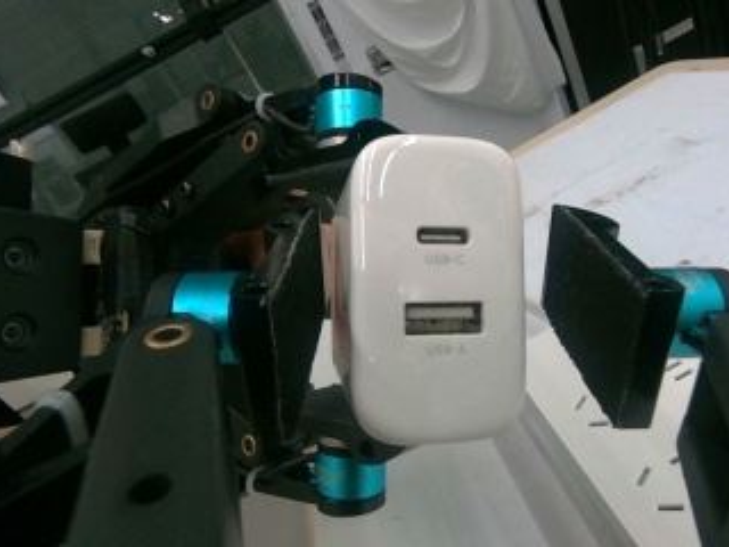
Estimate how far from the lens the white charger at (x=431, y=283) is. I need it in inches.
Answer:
The depth is 3.6 inches.
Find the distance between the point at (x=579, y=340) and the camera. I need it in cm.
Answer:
It's about 9.6 centimeters away.
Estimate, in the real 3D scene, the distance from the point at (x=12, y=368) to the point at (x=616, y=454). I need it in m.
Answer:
They're about 0.196 meters apart.
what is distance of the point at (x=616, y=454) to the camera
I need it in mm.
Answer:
178 millimeters.
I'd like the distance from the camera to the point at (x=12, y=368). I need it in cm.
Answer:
The depth is 13.6 centimeters.
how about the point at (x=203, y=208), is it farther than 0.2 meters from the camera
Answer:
nope
